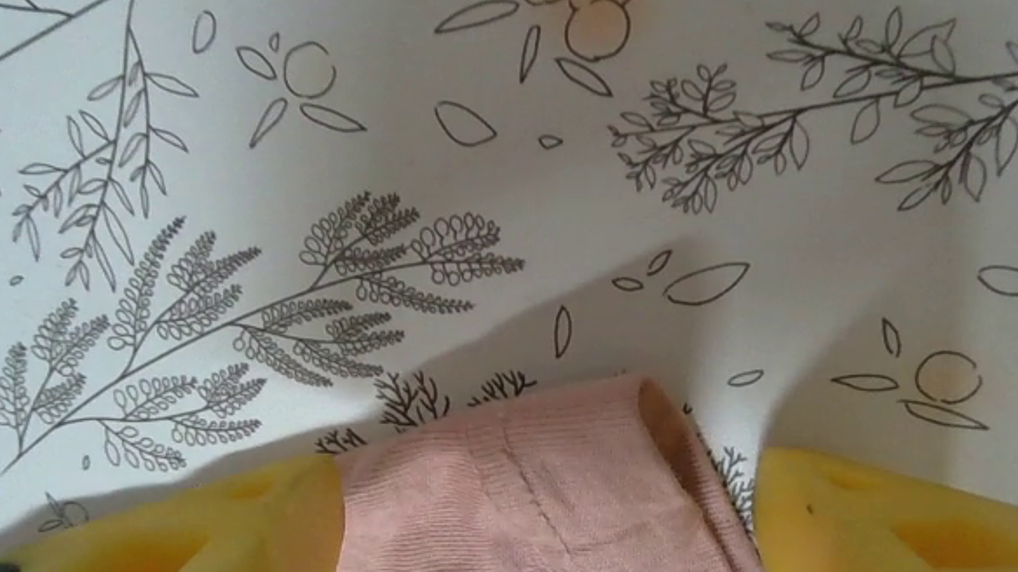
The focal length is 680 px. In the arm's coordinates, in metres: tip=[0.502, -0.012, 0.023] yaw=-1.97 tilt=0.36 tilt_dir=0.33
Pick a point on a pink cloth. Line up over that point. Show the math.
Pink cloth: at (563, 515)
Where the gripper would land: (550, 477)
Gap right in the image ~ 0.001 m
Gap up in the image ~ -0.006 m
Image right, in the arm's axes = (cos(yaw), sin(yaw)) = (cos(-1.97), sin(-1.97)) = (-0.389, -0.921)
Image up, in the arm's axes = (-sin(yaw), cos(yaw)) = (0.921, -0.389)
Move = gap right * image right + gap up * image up = 0.001 * (-0.389, -0.921) + (-0.006) * (0.921, -0.389) = (-0.006, 0.001) m
Goal = tip + move = (0.502, -0.012) + (-0.006, 0.001) = (0.496, -0.011) m
Distance to move = sqrt((-0.006)**2 + 0.001**2) = 0.006 m
Lined up before moving (within 0.02 m)? 0.006 < 0.02, so yes
